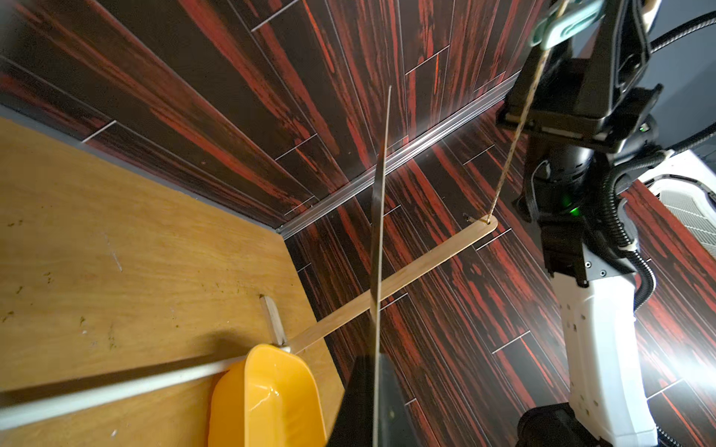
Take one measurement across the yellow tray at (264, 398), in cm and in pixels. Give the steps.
True size ≈ 15.7 cm
Opposite edges: (212, 395), (318, 395)
Size in the image = 318 - 212 = 106 px
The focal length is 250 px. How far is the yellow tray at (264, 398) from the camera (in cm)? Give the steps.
Depth = focal length · true size / size in the image = 250 · 15.7 / 106 = 37.0 cm
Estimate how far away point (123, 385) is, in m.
0.224
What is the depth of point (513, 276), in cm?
65.6
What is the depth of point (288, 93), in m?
0.429
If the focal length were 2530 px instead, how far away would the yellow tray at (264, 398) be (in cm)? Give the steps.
Depth = focal length · true size / size in the image = 2530 · 15.7 / 106 = 374.7 cm
